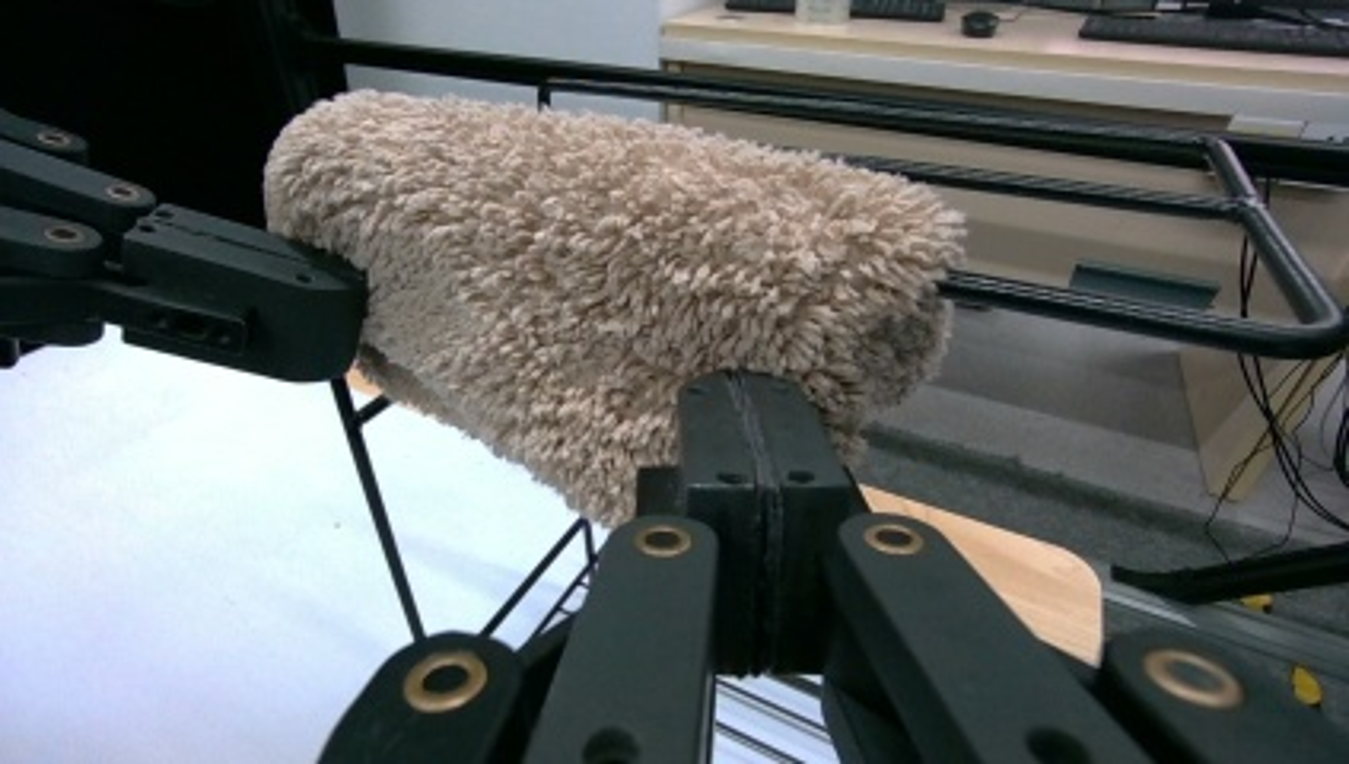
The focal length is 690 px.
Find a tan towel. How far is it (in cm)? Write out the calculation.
Location: (602, 256)
Edges: (370, 277), (928, 375)
Size in the image = √((928 − 370)² + (375 − 277)²) = 567 px
Actual size ≈ 11.0 cm
Depth = focal length × actual size / size in the image = 690 × 11.0 / 567 = 13.4 cm
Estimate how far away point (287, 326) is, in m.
0.13
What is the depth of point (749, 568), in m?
0.08
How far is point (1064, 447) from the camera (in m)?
1.42
